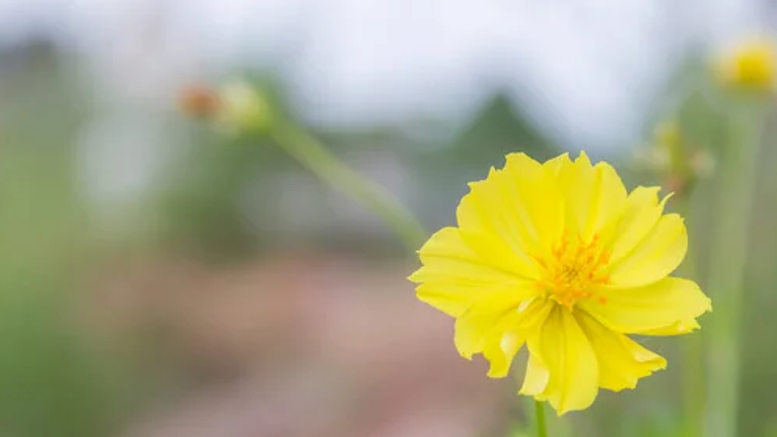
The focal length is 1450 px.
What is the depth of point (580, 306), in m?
0.233
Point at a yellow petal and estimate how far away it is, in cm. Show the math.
Location: (647, 306)
Endpoints: (580, 307), (708, 299)
Span in pixels = sqrt((708 - 580)**2 + (307 - 299)**2) = 128 px
True span ~ 2.0 cm
Distance = focal length * true span / span in pixels = 1450 * 2.0 / 128 = 22.7 cm
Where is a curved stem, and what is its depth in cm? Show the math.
Location: (350, 182)
Endpoints: (274, 126), (425, 238)
Span in pixels = sqrt((425 - 274)**2 + (238 - 126)**2) = 188 px
True span ~ 3.8 cm
Distance = focal length * true span / span in pixels = 1450 * 3.8 / 188 = 29.3 cm
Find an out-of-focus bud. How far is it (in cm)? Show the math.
Location: (227, 107)
Endpoints: (179, 97), (271, 116)
Span in pixels = sqrt((271 - 179)**2 + (116 - 97)**2) = 94 px
True span ~ 2.1 cm
Distance = focal length * true span / span in pixels = 1450 * 2.1 / 94 = 32.4 cm
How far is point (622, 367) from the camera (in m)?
0.222
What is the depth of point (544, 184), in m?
0.226
